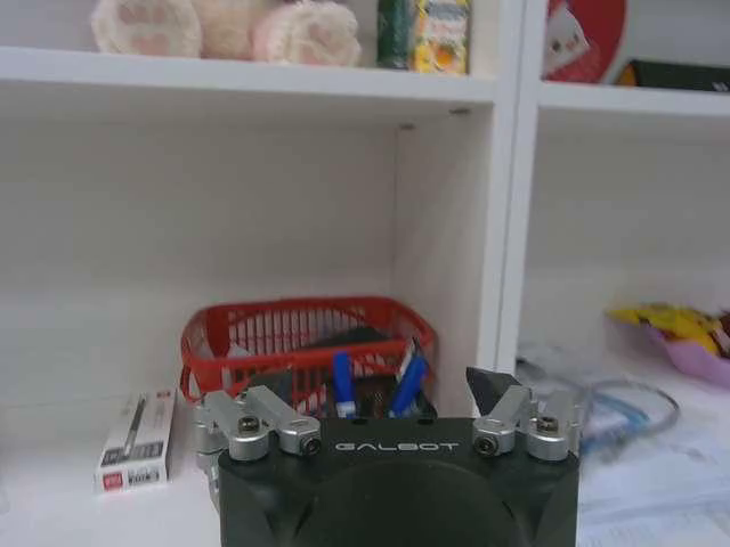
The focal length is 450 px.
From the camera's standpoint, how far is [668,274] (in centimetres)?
71.2

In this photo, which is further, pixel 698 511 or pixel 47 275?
pixel 47 275

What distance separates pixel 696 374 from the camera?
1.990 ft

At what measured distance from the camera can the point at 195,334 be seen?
1.577 ft

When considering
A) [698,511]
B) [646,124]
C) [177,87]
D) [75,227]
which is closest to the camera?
[177,87]

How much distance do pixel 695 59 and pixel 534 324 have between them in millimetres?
444

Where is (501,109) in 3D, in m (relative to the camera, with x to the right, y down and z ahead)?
(0.108, -0.127, 0.336)

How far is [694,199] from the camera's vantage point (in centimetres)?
68.9

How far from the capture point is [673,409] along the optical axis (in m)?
0.493

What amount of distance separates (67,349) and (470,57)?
54.0cm

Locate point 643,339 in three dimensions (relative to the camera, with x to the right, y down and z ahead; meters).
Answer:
(0.467, 0.102, 0.723)

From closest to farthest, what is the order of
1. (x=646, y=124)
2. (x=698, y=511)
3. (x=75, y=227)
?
(x=698, y=511) → (x=646, y=124) → (x=75, y=227)

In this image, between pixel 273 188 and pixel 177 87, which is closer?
pixel 177 87

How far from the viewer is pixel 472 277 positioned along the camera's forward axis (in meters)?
0.383

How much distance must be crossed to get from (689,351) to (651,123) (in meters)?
0.332

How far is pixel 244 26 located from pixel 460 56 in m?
0.181

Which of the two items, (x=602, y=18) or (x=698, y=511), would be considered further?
(x=602, y=18)

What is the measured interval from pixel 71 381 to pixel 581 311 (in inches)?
28.19

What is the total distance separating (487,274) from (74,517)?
392mm

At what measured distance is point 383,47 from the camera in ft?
1.337

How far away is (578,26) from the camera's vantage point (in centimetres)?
50.5

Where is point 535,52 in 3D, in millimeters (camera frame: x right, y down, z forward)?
(133, -169, 333)

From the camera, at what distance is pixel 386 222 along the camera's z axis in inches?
23.03
